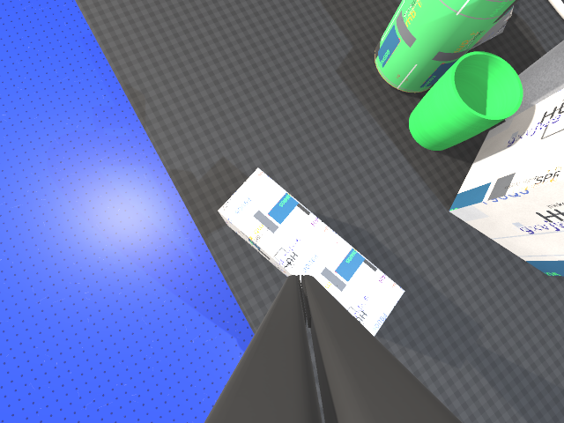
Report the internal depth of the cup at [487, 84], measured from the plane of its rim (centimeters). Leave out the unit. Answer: 5.2
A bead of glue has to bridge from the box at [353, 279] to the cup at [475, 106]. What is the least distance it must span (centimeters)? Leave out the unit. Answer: 12.7
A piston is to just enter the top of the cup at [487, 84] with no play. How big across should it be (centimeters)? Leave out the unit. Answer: 5.0
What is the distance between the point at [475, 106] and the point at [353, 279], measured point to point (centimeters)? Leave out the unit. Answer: 19.2
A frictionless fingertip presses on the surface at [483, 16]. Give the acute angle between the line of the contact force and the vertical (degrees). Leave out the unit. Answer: 90
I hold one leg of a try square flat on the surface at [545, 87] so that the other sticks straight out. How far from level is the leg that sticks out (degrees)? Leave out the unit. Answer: 2
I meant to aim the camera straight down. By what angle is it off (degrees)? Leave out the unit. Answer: 13
